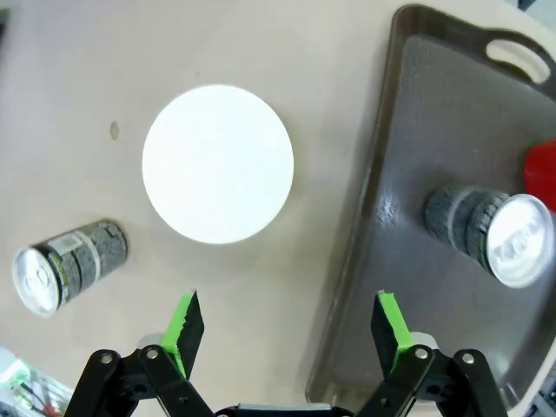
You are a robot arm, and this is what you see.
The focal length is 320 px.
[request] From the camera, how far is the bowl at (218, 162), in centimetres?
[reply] 22 cm
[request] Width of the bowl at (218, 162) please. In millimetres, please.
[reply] 114 mm
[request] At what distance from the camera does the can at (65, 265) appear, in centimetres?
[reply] 19 cm
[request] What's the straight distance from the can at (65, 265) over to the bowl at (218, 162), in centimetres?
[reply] 14 cm
